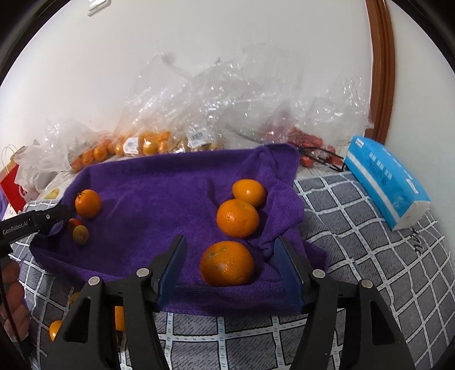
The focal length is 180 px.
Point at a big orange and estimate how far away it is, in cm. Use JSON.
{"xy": [226, 263], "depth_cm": 11.7}
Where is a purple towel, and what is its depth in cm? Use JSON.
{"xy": [159, 196], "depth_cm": 22.7}
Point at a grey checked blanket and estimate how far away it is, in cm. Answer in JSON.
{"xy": [369, 256], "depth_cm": 13.1}
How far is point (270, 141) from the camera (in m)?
0.29
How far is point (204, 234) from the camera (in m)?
0.17
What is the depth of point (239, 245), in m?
0.13
